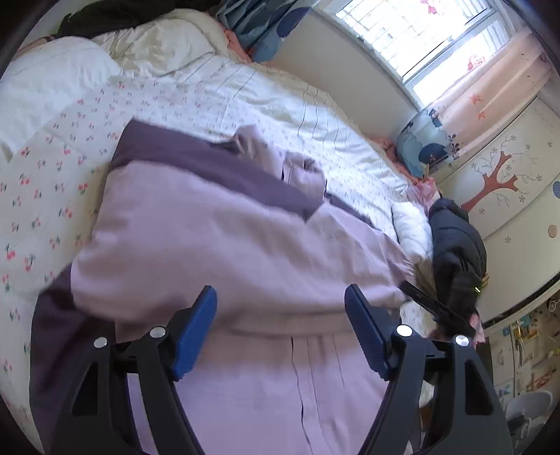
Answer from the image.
Prompt: depth of the puffy lilac-and-purple jacket at (224, 245)
Measure in metres.
Response: 0.170

Prompt: Report the point-to-point distance between pixel (405, 145) and the puffy lilac-and-purple jacket at (224, 245). Measure in metres.
Response: 1.378

Prompt: Tell me whether pixel (387, 349) is closer to the camera than pixel (236, 149). Yes or no?
Response: yes

Prompt: What distance separates pixel (326, 393) from the camera in metres?
Response: 0.196

Prompt: I'd like to know which is nearer the camera: pixel (182, 236) or pixel (177, 351).
Response: pixel (177, 351)

